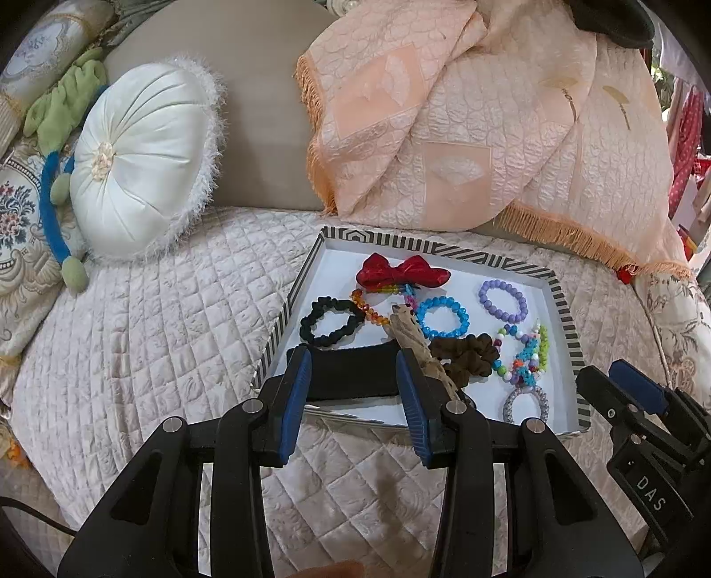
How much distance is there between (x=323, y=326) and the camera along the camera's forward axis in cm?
29.1

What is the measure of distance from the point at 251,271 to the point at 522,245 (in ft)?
1.424

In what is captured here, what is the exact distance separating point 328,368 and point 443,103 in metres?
0.369

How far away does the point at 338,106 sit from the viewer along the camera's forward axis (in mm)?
310

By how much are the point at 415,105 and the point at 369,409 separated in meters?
0.369

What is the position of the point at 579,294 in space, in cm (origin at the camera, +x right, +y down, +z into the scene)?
(36.3, 0.5, 32.6)

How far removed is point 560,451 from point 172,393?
0.314 meters

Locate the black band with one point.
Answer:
[350,369]

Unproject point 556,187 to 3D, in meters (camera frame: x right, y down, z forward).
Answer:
(0.309, -0.156, 0.306)

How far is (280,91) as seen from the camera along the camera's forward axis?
34.6 cm

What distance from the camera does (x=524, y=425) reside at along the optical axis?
0.065 m

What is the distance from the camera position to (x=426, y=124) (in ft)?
1.069

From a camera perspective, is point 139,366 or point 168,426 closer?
point 168,426

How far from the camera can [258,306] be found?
0.313 meters

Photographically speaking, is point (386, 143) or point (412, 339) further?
point (386, 143)

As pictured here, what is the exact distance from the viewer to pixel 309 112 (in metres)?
0.355

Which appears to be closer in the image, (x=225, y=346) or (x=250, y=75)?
(x=225, y=346)

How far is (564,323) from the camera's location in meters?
0.263
